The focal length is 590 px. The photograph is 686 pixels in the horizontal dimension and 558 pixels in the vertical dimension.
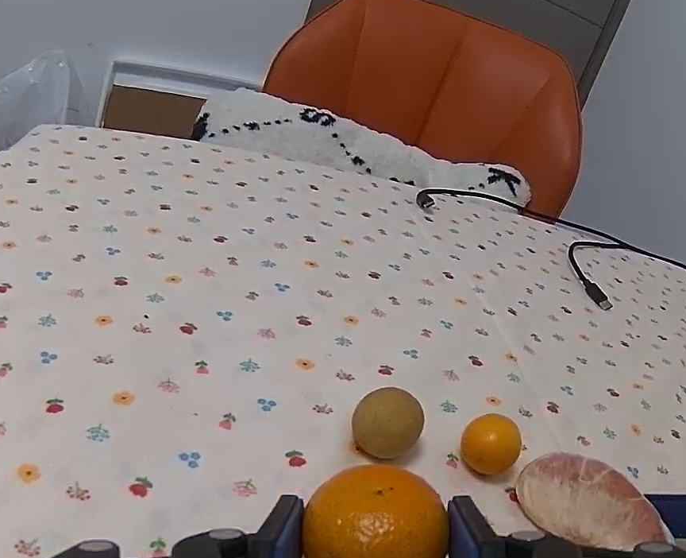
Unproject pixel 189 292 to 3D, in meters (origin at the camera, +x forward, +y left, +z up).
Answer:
(0.273, 0.072, -0.005)

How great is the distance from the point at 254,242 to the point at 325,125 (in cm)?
50.6

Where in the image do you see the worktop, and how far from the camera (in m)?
[83,315], 0.237 m

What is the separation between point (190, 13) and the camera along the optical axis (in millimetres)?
1462

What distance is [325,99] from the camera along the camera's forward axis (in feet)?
2.85

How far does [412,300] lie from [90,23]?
4.931ft

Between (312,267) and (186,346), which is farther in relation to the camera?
(312,267)

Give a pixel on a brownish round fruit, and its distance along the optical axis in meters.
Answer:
(387,422), 0.207 meters

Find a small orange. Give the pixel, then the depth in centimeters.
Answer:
(490, 443), 21.5 centimeters

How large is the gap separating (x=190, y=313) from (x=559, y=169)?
676mm

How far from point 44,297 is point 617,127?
5.415 feet

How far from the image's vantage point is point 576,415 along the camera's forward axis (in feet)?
0.91

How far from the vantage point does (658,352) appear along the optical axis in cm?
37.1

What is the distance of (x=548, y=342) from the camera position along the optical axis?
33.5cm

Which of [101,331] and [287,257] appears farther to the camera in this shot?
[287,257]

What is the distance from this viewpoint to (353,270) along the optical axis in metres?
0.34

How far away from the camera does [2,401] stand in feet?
0.60

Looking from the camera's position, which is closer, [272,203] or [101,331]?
[101,331]

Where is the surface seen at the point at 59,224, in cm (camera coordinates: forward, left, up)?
(29.3, 15.2, 3.4)

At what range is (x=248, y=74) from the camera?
5.181ft
